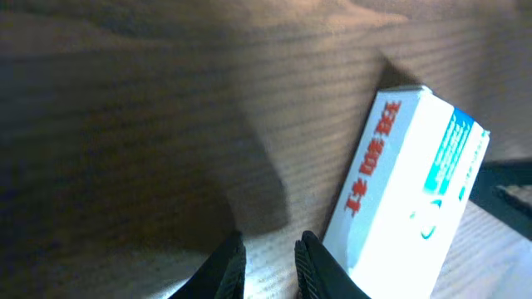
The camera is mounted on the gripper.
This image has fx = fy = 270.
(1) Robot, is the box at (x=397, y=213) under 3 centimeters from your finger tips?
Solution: No.
